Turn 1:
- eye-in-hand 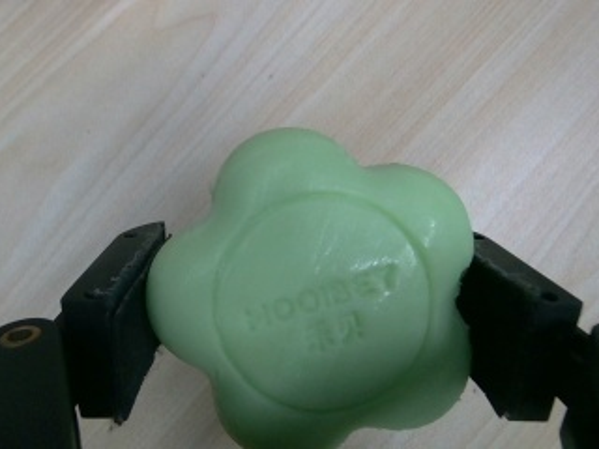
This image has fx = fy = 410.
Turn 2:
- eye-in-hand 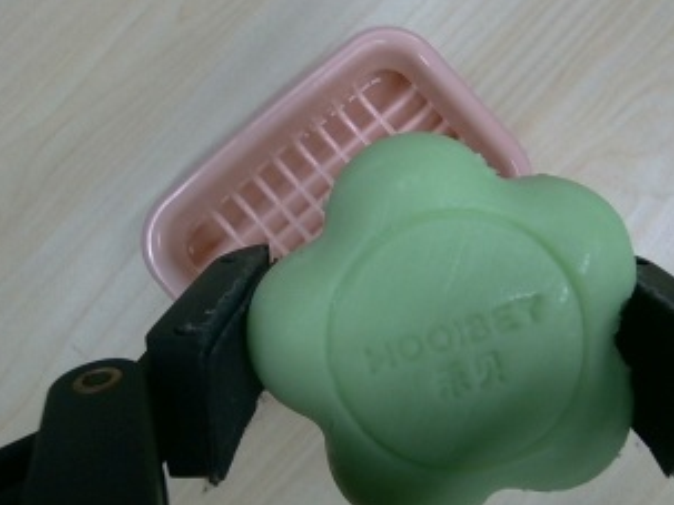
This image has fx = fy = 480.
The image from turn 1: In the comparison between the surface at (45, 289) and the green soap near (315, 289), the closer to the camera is the green soap near (315, 289).
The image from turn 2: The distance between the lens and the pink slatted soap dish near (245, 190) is 7.1 inches.
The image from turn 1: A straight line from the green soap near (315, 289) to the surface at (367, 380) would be 0.8 inches long.
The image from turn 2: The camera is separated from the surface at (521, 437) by 2.9 inches.
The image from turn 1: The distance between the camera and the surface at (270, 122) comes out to 5.9 inches.
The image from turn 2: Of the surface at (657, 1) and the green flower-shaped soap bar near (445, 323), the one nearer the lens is the green flower-shaped soap bar near (445, 323).
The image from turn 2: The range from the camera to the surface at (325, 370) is 3.0 inches.
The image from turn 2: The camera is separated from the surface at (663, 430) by 2.7 inches.
